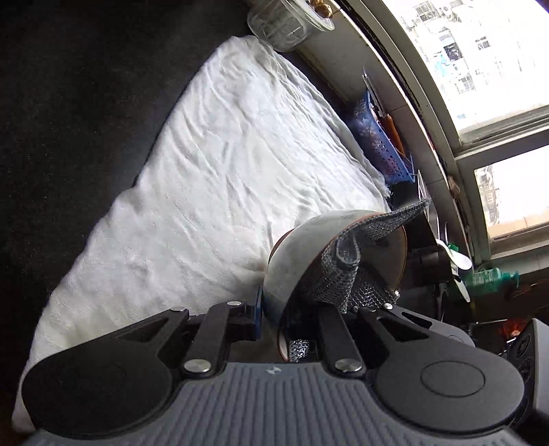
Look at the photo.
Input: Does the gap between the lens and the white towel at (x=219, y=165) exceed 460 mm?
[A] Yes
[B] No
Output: B
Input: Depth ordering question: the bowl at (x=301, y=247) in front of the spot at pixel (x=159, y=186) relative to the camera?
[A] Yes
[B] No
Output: A
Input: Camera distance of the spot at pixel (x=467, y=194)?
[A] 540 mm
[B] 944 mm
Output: A
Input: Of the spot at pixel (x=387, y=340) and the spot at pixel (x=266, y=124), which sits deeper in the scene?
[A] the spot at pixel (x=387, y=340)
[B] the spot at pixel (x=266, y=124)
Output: B
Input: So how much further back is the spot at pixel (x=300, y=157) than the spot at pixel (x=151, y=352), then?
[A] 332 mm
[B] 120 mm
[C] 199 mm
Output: C
